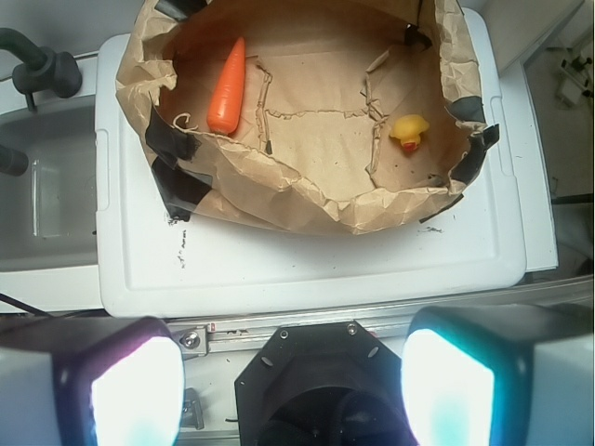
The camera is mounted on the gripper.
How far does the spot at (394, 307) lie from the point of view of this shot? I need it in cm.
28.3
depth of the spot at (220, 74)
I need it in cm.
30.7
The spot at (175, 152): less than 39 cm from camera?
yes
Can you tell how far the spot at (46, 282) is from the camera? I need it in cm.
30.0
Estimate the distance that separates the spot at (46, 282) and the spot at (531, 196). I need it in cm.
49.9
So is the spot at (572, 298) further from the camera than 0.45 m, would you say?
no
